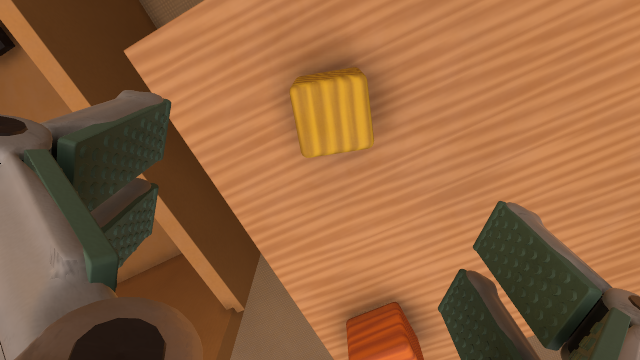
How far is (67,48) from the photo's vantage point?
69.3 cm

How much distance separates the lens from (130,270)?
139.6 cm

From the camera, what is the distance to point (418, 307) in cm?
56.4

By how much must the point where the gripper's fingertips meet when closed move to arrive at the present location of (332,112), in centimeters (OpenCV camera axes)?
(1.2, -8.2, 24.1)

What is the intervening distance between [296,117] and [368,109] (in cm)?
7.4

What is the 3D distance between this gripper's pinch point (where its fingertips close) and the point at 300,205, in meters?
0.37

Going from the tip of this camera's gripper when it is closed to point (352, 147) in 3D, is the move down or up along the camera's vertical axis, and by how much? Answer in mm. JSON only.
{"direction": "up", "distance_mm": 47}

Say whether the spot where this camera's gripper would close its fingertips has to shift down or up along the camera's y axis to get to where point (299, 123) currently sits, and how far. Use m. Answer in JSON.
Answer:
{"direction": "up", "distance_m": 0.071}

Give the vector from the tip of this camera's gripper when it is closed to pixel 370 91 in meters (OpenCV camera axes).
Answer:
(0.061, -0.120, 0.311)

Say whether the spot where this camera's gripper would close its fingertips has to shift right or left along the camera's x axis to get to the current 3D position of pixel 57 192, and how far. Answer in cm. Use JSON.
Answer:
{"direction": "left", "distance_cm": 4.1}

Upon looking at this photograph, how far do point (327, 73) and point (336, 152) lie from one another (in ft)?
0.30

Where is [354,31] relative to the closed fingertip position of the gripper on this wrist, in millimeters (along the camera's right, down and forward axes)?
(39, -183, 286)

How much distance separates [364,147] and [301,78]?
105 millimetres

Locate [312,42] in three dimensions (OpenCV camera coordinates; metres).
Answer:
(-0.009, -0.159, 0.419)

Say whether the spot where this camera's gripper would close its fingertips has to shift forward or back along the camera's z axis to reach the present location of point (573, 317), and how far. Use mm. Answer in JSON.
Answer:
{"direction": "back", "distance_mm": 42}

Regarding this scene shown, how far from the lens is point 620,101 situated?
0.44 metres

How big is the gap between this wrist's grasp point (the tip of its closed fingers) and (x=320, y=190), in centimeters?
36.2

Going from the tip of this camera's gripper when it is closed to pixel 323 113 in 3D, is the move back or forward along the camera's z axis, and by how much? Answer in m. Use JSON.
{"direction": "forward", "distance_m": 0.242}

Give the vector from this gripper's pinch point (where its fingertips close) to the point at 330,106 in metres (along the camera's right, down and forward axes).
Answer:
(0.010, -0.087, 0.239)

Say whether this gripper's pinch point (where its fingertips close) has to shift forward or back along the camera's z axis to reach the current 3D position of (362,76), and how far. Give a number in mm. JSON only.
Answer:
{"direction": "forward", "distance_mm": 230}
